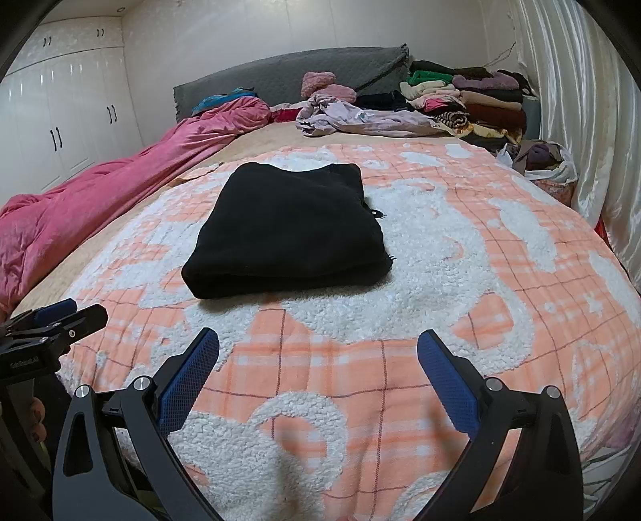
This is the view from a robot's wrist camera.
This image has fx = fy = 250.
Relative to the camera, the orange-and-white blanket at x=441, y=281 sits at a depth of 203 millimeters.
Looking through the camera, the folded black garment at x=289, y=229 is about 222 millimeters away.
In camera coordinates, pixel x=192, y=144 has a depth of 845 millimeters.
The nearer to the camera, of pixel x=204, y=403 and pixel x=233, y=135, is pixel x=204, y=403.
